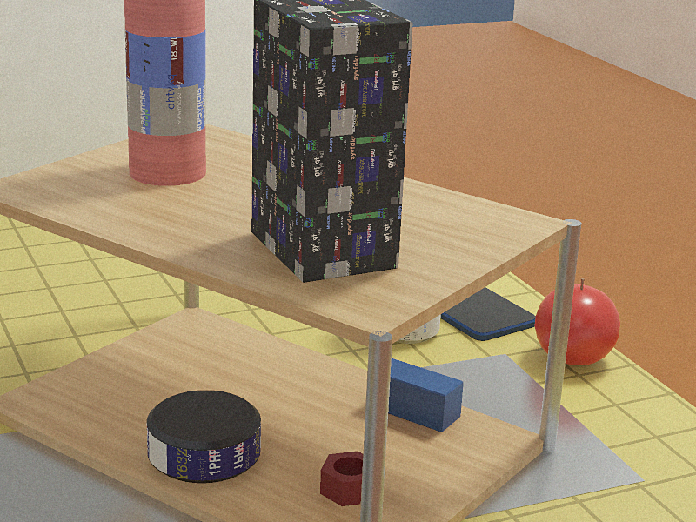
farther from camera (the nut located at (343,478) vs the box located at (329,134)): the nut
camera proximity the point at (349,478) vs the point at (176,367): the point at (349,478)
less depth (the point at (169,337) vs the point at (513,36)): the point at (169,337)
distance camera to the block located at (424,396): 40.3 inches
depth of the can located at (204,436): 37.0 inches
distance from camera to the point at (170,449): 36.8 inches
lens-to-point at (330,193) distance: 32.2 inches
